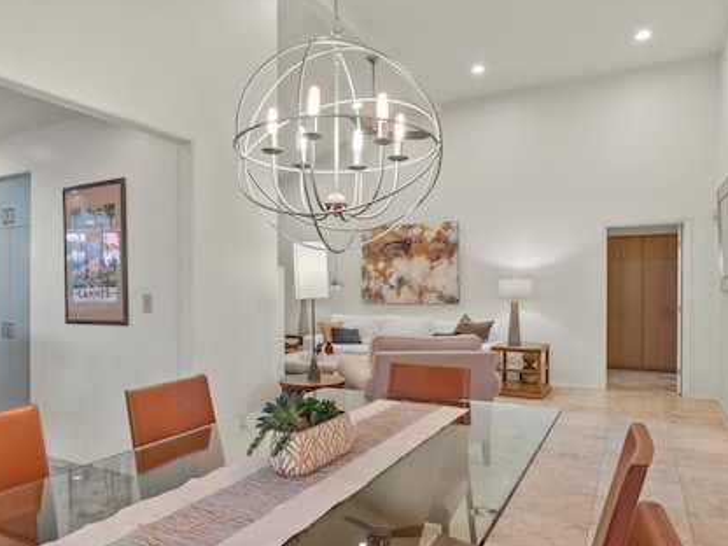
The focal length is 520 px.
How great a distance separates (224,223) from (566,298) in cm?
495

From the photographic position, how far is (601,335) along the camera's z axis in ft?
21.7

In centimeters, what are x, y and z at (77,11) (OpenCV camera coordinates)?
(-134, -121, 249)

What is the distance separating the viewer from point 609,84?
268 inches

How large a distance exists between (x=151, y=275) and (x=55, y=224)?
1099 mm

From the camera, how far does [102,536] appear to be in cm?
108

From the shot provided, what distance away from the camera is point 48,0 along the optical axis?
236cm

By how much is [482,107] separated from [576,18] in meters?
2.11

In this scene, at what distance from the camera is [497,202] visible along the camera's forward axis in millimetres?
7332

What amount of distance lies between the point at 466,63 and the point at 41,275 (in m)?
5.13

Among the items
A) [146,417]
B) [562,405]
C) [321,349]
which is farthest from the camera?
[321,349]

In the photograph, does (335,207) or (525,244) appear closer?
(335,207)

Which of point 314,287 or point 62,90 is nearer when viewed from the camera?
point 62,90

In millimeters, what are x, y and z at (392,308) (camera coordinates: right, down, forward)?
(430, 565, 7971)

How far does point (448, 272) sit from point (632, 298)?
3.09 metres

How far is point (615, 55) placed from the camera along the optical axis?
6.32 m

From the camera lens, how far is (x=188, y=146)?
319 cm

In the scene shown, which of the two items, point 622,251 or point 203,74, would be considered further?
point 622,251

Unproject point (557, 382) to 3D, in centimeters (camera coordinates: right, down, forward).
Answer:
(251, 144, 683)

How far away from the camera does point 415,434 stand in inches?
76.7

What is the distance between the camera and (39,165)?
4015mm

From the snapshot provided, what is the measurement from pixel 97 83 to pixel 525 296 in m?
5.49

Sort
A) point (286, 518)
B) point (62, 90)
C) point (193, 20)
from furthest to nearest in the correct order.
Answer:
point (193, 20), point (62, 90), point (286, 518)
